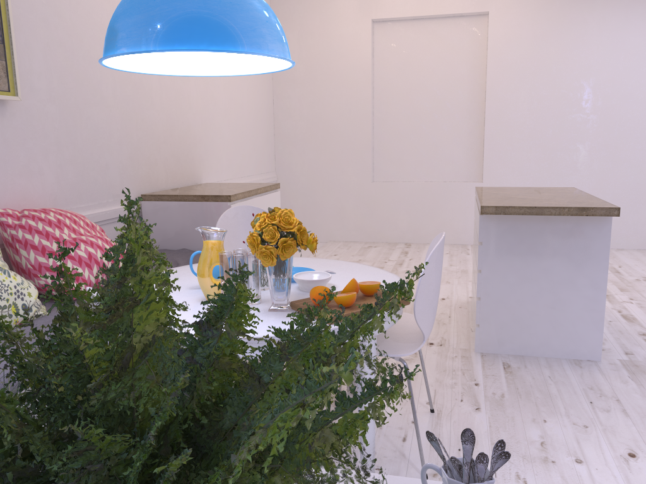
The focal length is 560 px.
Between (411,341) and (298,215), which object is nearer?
(411,341)

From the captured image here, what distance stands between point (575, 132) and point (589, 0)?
51.1 inches

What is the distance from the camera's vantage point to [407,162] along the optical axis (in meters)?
6.43

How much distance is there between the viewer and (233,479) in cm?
30

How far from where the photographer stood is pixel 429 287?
1964mm

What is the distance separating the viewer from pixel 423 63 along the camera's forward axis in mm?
6193

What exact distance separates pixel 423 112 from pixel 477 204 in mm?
3067

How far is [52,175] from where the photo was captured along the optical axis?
9.94 ft

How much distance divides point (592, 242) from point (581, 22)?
12.2 ft

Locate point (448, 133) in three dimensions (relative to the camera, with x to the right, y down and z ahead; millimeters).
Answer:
(1409, -1211, 6261)

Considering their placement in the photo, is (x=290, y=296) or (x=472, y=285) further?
(x=472, y=285)

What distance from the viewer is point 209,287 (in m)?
1.95

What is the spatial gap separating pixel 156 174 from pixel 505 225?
247 centimetres

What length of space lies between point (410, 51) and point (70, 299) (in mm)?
6243

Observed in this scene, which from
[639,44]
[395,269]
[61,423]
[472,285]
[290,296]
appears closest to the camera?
[61,423]

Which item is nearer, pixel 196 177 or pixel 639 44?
pixel 196 177

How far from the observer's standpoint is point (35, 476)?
407mm

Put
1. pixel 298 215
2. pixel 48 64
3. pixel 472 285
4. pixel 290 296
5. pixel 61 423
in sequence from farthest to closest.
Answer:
1. pixel 298 215
2. pixel 472 285
3. pixel 48 64
4. pixel 290 296
5. pixel 61 423

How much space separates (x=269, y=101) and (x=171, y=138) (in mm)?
2359

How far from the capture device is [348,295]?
1.77 m

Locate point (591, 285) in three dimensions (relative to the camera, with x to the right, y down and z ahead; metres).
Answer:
(1.41, 0.23, 2.93)

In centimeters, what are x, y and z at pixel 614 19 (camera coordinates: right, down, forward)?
(290, -222, 556)

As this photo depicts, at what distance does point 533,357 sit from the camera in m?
3.05
